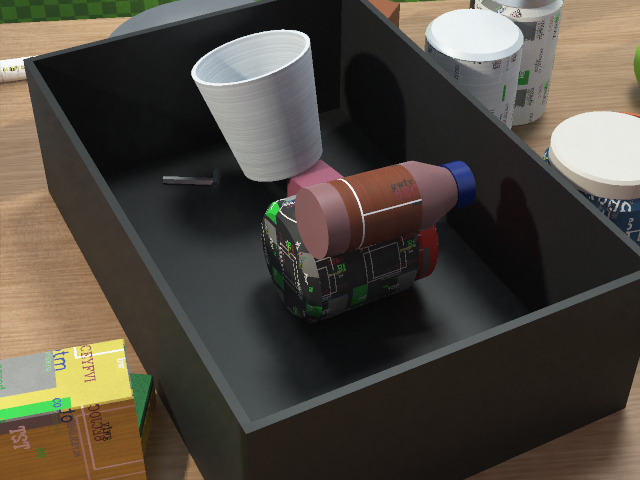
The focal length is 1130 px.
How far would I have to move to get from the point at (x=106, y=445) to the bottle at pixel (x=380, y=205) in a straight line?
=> 24.9 cm or so.
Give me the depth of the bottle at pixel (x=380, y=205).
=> Roughly 68.1 cm.
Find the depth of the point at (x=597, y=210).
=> 67.7 cm from the camera.
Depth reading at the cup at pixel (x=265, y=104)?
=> Depth: 79.3 cm.
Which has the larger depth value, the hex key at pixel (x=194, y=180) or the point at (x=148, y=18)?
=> Looks like the point at (x=148, y=18).
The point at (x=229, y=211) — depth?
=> Depth: 85.7 cm.
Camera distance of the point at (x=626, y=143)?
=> Approximately 71.8 cm.
